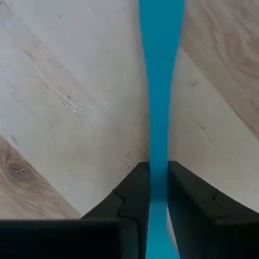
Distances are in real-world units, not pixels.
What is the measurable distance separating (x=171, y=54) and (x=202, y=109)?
0.092 feet

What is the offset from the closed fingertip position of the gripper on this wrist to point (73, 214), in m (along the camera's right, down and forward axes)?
(-0.043, 0.022, 0.007)

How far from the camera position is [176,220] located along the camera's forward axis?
0.09 m

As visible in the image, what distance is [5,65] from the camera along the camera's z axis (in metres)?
0.10

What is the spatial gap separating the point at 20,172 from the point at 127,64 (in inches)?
2.84

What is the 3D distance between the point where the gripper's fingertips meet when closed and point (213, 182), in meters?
0.03

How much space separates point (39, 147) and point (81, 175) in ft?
0.08

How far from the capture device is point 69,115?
0.11 metres

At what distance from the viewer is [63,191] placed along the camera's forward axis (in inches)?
4.49

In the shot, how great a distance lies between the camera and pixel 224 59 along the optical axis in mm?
99

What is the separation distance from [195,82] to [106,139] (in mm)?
48

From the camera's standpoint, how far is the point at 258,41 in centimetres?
9.7

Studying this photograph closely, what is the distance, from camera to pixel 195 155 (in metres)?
0.11

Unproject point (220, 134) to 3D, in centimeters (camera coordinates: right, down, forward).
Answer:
(4.2, 0.2, 10.5)

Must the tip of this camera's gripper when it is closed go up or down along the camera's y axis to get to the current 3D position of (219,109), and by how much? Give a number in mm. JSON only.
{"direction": "up", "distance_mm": 29}

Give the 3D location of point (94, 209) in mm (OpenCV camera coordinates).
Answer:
(-9, 22, 64)

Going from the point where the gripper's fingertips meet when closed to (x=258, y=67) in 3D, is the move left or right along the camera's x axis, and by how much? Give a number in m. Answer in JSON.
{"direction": "right", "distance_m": 0.042}

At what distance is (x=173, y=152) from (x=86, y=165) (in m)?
0.04

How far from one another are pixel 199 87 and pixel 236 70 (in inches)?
0.68

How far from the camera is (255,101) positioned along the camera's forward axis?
0.10 metres

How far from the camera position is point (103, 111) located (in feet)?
0.35

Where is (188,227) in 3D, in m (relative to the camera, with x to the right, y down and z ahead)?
(0.019, 0.031, 0.073)
